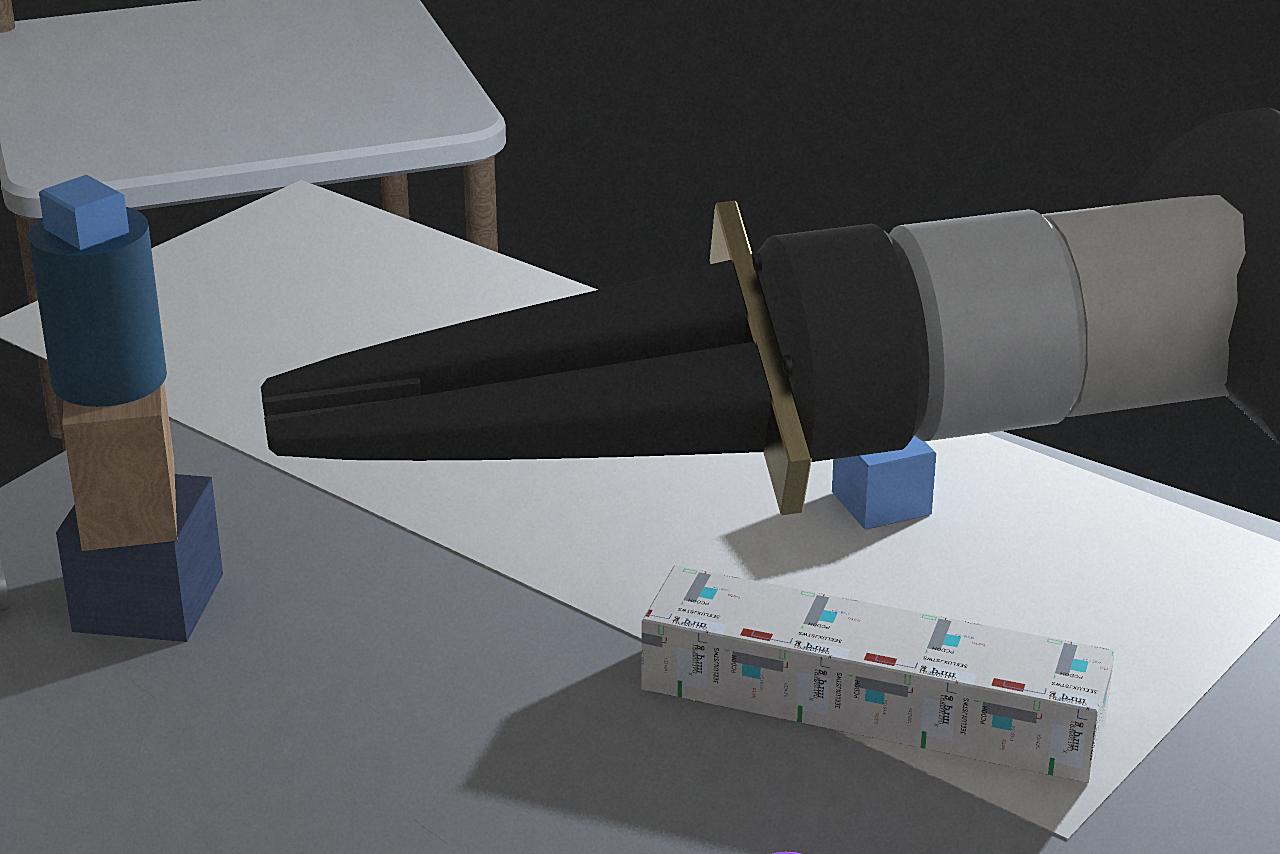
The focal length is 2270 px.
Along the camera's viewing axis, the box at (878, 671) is 36.9 inches out.
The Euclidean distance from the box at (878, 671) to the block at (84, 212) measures 14.8 inches.
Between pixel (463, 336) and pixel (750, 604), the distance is 16.6 inches.
